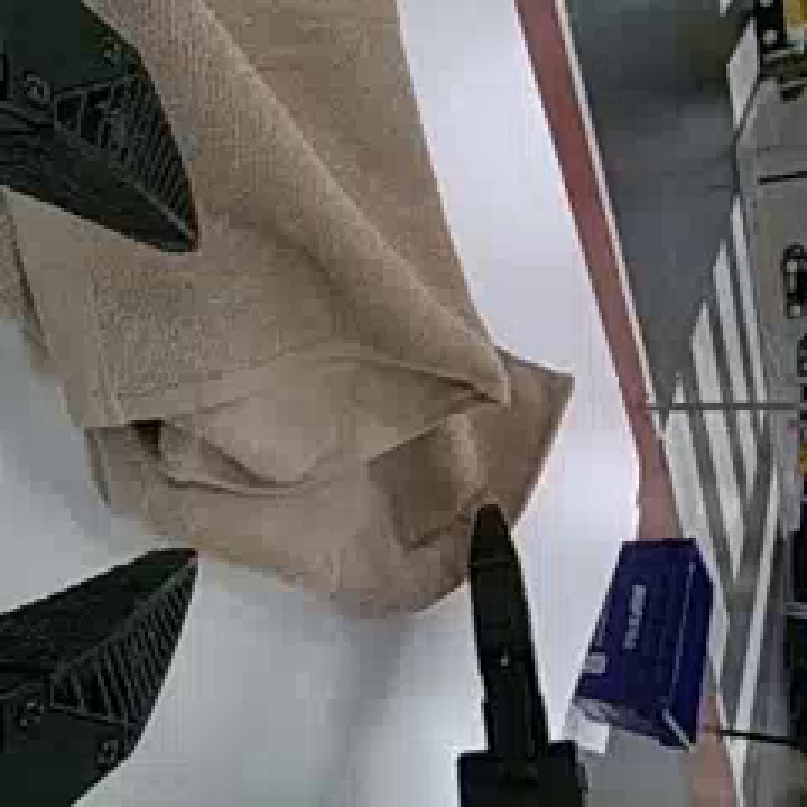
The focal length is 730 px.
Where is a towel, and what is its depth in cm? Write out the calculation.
Location: (311, 411)
Endpoints: (80, 429), (435, 179)
Span in pixels = √((435 - 80)² + (429 - 179)²) = 434 px
True span ≈ 16.7 cm
Distance from the camera = focal length × true span / span in pixels = 730 × 16.7 / 434 = 28.1 cm
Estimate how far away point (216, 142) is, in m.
0.226
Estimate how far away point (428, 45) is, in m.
0.464
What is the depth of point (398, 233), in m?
0.303
